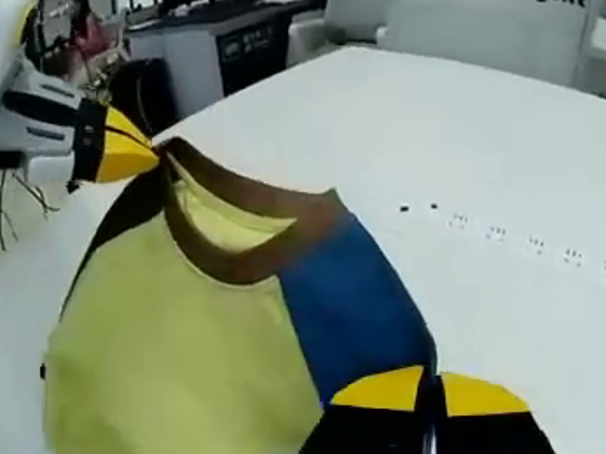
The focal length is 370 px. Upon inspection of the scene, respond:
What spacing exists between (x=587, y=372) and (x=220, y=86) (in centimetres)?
213.7

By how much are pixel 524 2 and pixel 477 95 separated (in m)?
1.89

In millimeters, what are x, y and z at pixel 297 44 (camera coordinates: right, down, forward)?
(-89, -1069, 2021)

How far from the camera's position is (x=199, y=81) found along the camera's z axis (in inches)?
81.31

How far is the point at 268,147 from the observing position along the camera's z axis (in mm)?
529

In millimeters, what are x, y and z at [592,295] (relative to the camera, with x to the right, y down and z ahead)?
(253, 69, 251)

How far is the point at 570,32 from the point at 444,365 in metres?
2.42

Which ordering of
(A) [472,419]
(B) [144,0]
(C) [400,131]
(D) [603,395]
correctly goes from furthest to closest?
(B) [144,0] → (C) [400,131] → (D) [603,395] → (A) [472,419]

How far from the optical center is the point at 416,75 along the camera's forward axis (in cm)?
71.7

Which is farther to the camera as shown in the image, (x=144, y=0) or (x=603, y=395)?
(x=144, y=0)

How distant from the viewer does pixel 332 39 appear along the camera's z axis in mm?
2121

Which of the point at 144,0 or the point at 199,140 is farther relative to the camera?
the point at 144,0

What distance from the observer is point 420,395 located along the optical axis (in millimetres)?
95

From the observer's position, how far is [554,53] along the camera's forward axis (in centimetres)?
175.1

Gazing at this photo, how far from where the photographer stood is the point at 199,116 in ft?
2.19

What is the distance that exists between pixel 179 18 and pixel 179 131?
217.1 cm

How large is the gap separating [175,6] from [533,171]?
2708mm

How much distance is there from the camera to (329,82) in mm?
722

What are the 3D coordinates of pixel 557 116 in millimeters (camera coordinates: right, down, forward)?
(450, -204, 526)

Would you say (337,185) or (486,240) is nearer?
(486,240)

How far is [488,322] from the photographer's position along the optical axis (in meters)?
0.26

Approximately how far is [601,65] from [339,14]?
1.67 metres

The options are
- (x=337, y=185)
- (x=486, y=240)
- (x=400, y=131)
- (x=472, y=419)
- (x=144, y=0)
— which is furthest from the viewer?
(x=144, y=0)
